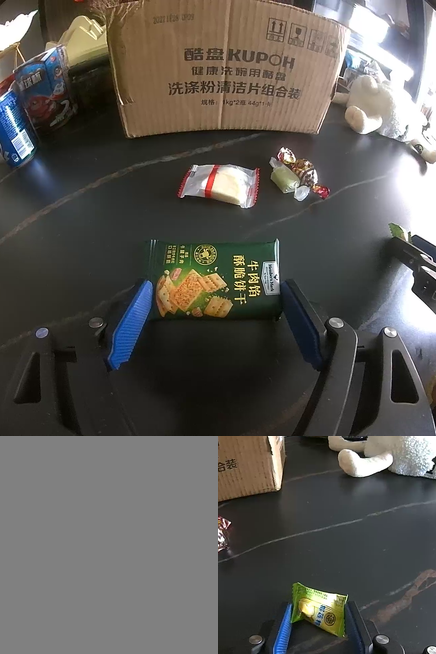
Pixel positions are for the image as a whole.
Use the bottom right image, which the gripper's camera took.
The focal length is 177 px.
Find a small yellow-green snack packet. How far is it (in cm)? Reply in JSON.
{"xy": [320, 610], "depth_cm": 11.7}
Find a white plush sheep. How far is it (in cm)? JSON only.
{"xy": [410, 448], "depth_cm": 21.0}
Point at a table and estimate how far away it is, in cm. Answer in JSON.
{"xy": [373, 548], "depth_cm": 16.3}
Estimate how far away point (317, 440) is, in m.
0.377
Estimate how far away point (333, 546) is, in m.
0.165
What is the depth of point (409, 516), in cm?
19.2
